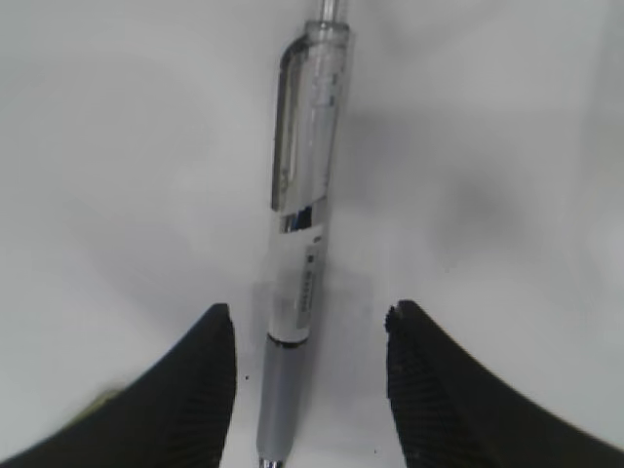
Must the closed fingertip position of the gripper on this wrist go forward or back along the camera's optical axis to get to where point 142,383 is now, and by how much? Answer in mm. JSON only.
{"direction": "back", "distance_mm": 40}

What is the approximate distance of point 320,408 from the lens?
5.85 inches

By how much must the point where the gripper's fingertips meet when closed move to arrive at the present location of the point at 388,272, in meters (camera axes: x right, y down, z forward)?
(0.022, -0.009, 0.014)

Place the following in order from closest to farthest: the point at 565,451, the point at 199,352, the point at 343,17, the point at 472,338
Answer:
the point at 565,451, the point at 199,352, the point at 343,17, the point at 472,338

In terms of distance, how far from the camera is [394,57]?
12.0cm

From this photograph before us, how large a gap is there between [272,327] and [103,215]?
0.057 meters

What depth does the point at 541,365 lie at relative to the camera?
0.461 feet

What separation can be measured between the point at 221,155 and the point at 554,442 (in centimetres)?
9.8

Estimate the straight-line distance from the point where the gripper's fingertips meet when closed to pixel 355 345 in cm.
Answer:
2.8

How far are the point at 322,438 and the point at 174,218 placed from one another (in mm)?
83

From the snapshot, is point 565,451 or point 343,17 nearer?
point 565,451

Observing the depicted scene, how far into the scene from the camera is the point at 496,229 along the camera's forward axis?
13.0 centimetres

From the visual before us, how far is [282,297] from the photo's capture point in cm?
13.5

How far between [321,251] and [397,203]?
0.082 feet

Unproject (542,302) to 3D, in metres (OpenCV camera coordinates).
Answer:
(0.064, 0.025, 0.135)

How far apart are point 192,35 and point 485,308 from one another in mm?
108

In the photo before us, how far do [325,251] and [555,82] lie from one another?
7.3 cm

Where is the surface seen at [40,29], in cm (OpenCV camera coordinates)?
(-7.0, -4.7, 12.3)

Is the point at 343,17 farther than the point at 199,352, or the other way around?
the point at 343,17

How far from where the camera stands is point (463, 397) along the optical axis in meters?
0.076

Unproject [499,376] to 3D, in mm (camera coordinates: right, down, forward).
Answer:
(55, 48, 142)

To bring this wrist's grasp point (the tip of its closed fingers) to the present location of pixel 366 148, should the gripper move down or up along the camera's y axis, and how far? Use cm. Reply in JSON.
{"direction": "up", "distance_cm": 4.3}

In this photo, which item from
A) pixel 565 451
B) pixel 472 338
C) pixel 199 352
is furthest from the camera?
pixel 472 338

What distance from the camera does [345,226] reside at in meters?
0.132

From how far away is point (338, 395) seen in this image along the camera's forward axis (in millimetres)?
147

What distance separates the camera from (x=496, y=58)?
4.66 inches

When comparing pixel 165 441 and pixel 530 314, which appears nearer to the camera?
pixel 165 441
